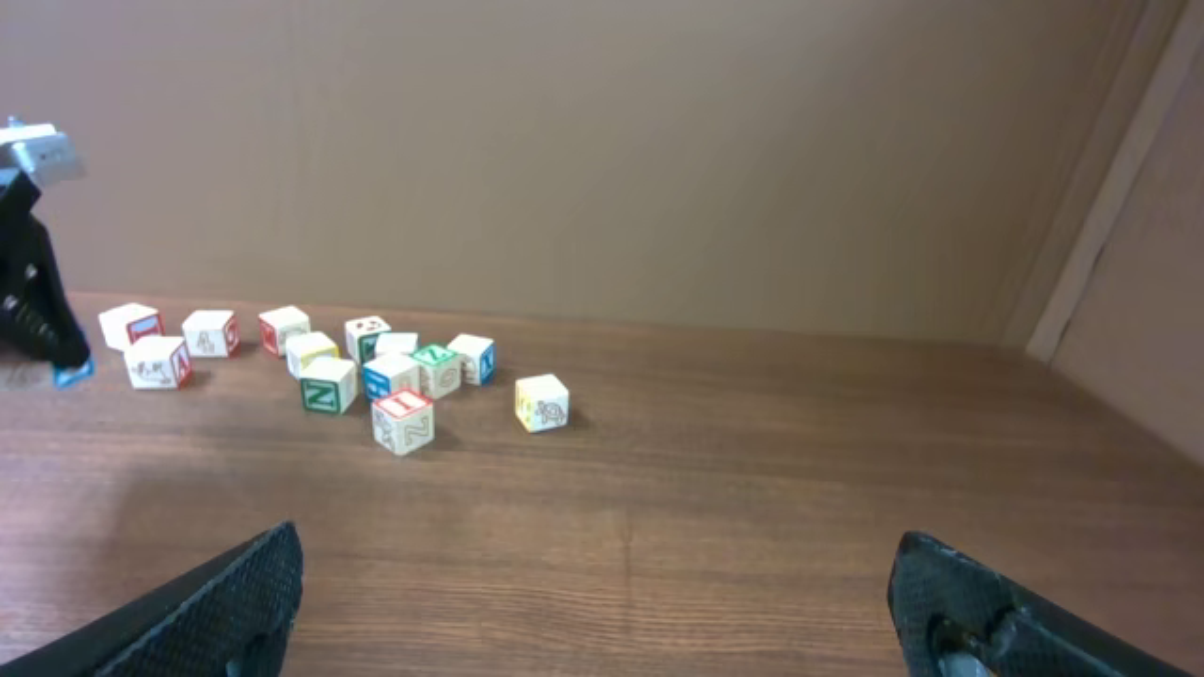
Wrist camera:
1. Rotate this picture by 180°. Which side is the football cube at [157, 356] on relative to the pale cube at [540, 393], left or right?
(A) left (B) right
B
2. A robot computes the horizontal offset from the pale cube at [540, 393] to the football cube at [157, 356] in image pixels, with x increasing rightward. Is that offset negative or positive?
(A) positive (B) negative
B
